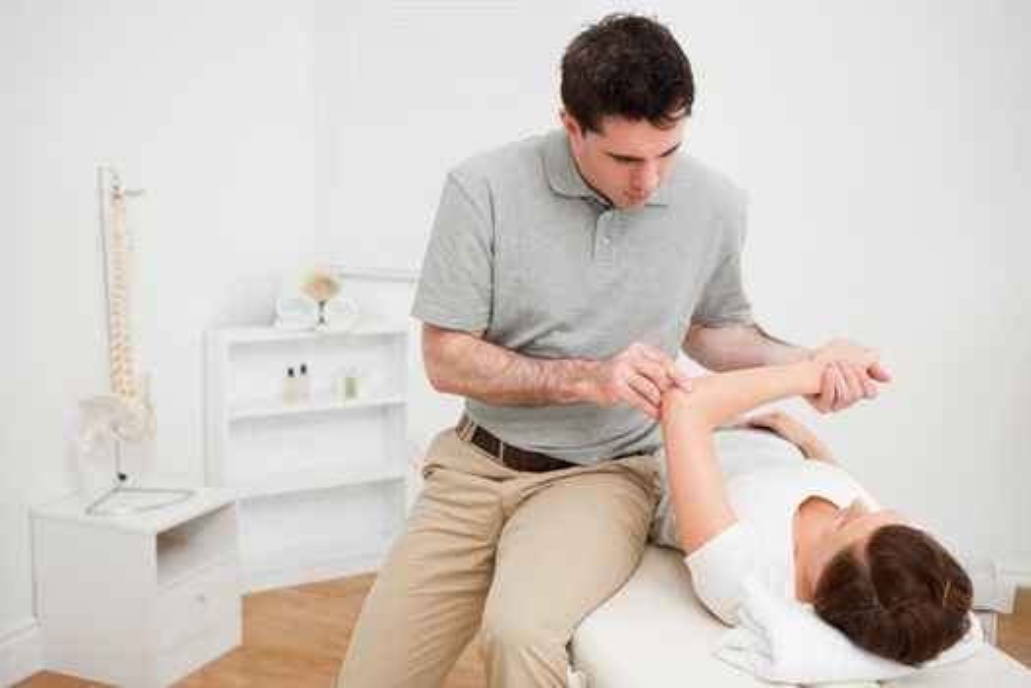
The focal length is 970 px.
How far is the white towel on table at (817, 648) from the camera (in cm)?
125.2
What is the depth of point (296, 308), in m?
3.047
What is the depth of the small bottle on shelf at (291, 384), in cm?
307.0
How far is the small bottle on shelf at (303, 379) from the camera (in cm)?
310.2
